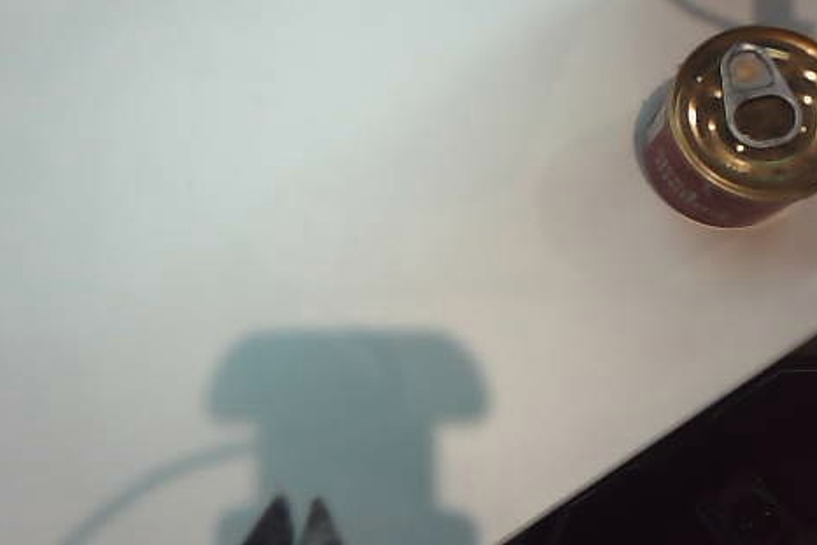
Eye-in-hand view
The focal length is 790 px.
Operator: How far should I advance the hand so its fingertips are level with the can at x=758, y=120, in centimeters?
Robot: About 15.0 centimeters.
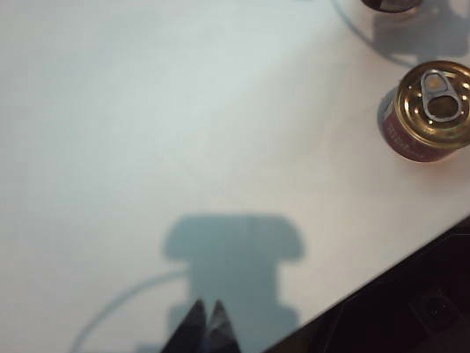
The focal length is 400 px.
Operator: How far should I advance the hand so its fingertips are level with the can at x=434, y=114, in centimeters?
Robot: About 14.7 centimeters.
